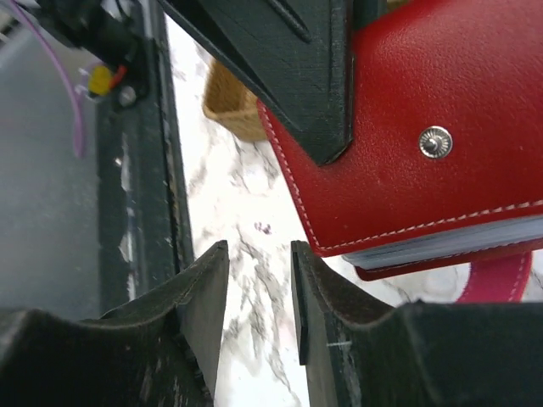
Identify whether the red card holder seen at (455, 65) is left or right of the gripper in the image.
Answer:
right
